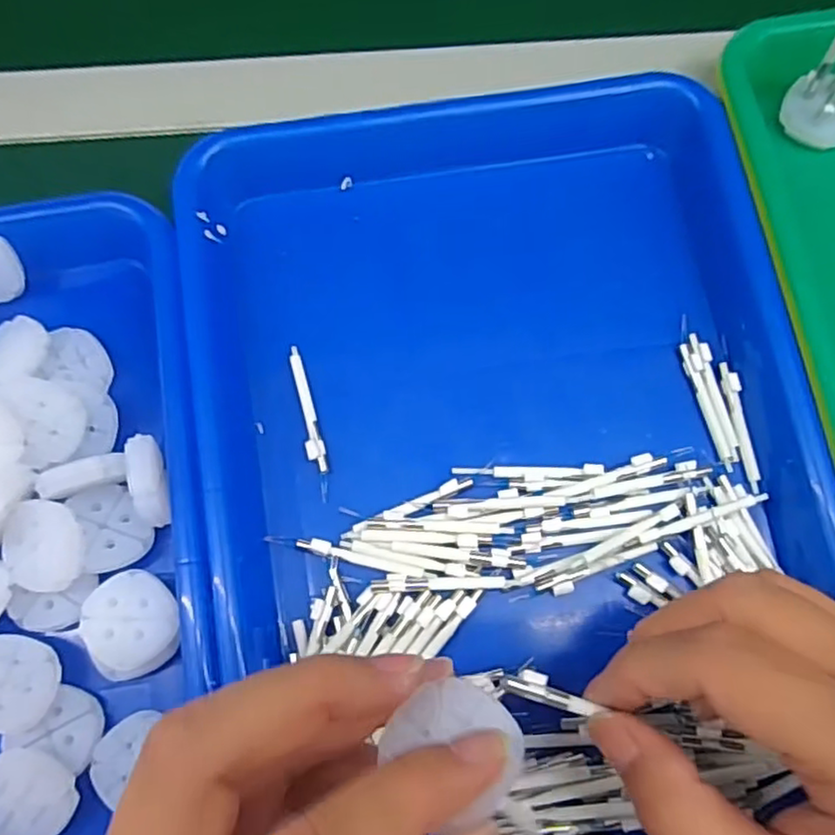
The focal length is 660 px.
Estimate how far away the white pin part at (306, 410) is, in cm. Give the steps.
Edge pixels: (290, 348), (322, 474)
True span ≈ 5.8 cm
Span in pixels = √((322 - 290)² + (474 - 348)²) = 130 px
Distance from the camera = focal length · true span / span in pixels = 660 · 5.8 / 130 = 29.4 cm
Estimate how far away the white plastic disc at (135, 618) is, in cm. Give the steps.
Edge pixels: (128, 570), (128, 681)
True span ≈ 4.4 cm
Span in pixels = 681 - 570 = 111 px
Distance from the camera = focal length · true span / span in pixels = 660 · 4.4 / 111 = 26.2 cm
